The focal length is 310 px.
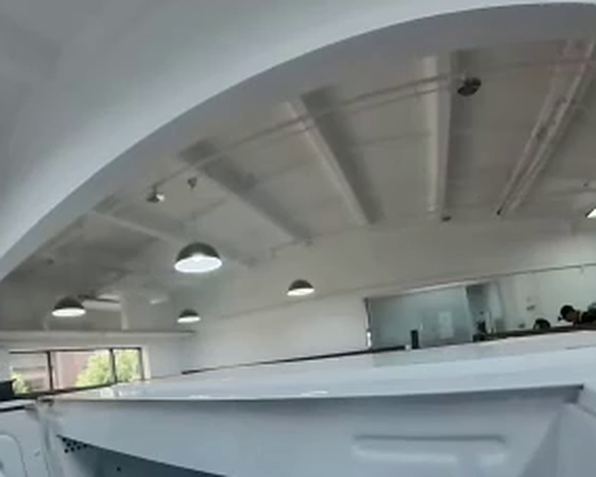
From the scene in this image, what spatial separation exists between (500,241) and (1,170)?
6523 mm

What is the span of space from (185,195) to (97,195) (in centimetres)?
203.8

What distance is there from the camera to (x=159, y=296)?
516.4 centimetres

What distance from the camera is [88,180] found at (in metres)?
1.681

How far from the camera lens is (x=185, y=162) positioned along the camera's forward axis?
10.967ft

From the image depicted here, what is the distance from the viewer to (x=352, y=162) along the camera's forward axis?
13.712ft

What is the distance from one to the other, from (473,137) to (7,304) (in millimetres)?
6862

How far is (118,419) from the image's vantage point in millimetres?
135

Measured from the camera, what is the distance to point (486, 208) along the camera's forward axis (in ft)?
16.833

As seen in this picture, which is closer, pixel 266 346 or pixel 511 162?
pixel 511 162

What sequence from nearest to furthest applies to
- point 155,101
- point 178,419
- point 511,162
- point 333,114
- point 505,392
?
1. point 505,392
2. point 178,419
3. point 155,101
4. point 333,114
5. point 511,162

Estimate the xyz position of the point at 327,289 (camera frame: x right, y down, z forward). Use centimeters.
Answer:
(49.2, 82.8, 524.4)

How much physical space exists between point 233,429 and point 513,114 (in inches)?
173.74

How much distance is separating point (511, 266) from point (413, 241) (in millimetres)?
1647

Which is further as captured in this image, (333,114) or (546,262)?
(546,262)

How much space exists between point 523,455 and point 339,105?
11.344 feet

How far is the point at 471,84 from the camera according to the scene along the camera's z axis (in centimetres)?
245.2

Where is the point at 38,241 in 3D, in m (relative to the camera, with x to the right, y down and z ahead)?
(-1.929, -0.112, 2.028)

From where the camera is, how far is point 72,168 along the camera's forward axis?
179.2 cm

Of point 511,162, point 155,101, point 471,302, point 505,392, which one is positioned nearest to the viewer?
point 505,392

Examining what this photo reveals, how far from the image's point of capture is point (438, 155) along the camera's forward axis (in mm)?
4100

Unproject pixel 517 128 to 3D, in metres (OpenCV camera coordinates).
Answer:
(2.595, -1.471, 3.614)

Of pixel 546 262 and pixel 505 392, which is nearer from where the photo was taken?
pixel 505 392
